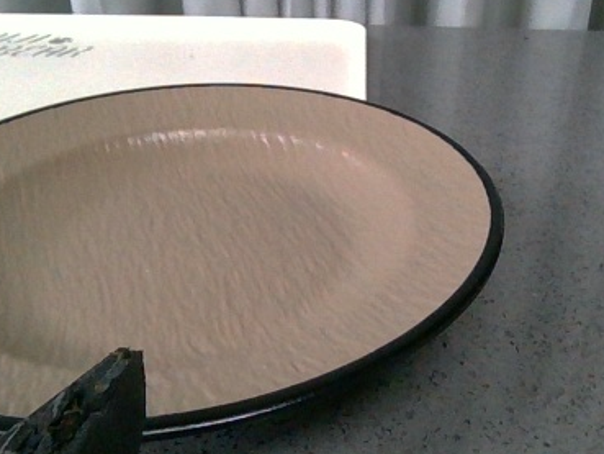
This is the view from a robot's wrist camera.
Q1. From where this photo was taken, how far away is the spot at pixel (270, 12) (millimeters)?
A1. 645 mm

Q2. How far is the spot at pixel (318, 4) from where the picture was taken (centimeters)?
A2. 64 cm

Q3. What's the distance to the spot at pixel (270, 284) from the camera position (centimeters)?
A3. 24 cm

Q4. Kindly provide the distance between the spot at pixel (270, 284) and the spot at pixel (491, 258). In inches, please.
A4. 3 in

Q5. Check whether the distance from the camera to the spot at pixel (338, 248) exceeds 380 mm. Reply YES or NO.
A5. NO

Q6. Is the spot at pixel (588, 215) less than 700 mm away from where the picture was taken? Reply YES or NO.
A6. YES

